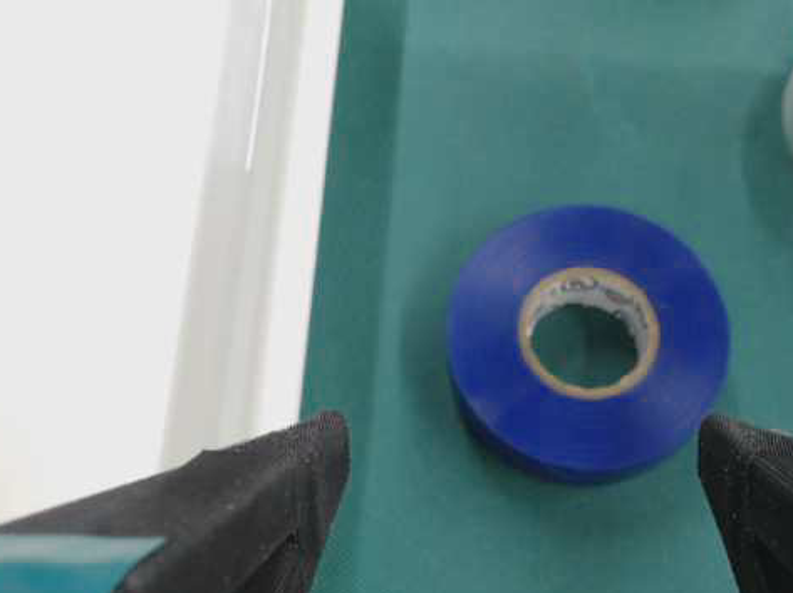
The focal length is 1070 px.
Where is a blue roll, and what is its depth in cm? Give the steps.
Location: (604, 258)
Opposite edges: (448, 344), (728, 344)
Span in the image = 728 - 448 = 280 px
Real span ≈ 7.3 cm
Distance from the camera = focal length × real span / span in the image = 1070 × 7.3 / 280 = 27.9 cm
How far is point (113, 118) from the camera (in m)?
0.306
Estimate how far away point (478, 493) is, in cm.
27.8
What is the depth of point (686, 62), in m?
0.326
